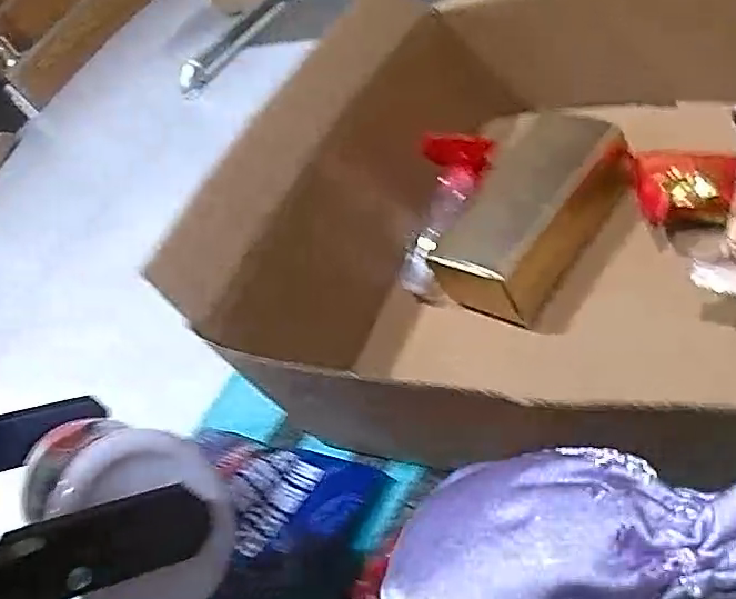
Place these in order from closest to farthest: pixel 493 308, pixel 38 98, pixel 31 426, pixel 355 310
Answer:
pixel 31 426, pixel 493 308, pixel 355 310, pixel 38 98

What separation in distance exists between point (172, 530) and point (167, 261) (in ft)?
0.465

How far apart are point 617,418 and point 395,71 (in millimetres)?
247

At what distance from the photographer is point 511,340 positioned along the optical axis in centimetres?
29.1

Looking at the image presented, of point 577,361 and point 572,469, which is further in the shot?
point 577,361

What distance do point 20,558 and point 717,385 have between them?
0.750 feet

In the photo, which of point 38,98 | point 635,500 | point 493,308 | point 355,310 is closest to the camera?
point 635,500

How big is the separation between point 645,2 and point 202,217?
23.0 centimetres

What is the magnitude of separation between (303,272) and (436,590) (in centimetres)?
21.6

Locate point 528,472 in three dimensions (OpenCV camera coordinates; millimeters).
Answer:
(28, 30, 113)

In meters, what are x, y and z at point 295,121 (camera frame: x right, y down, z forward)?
(-0.036, -0.084, 0.313)

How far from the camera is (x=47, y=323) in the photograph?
0.650 m

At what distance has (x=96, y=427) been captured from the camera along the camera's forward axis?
0.191 meters

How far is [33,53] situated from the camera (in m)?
1.623

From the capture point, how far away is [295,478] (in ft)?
0.959

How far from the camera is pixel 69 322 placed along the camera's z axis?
0.610 m

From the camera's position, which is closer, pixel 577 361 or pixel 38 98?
pixel 577 361

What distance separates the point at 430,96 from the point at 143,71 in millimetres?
917

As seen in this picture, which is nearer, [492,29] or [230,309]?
[230,309]

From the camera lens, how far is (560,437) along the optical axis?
0.185m

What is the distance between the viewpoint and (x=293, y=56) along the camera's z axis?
721 millimetres

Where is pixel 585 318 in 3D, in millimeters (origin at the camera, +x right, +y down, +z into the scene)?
(91, 7, 277)

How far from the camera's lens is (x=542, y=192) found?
283 millimetres
